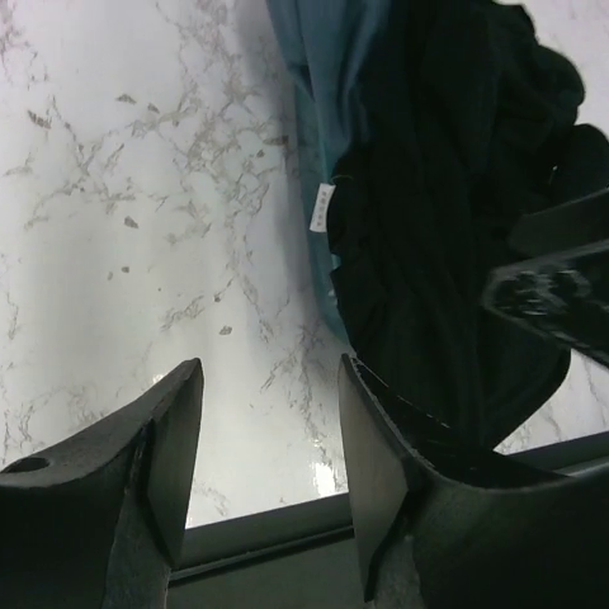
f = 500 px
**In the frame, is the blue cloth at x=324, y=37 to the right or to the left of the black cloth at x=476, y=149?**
Left.

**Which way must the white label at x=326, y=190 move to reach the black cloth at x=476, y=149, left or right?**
Right.

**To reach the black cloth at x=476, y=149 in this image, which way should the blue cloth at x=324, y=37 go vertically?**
Down.

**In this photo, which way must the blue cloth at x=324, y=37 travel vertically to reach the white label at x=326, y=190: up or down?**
Down.

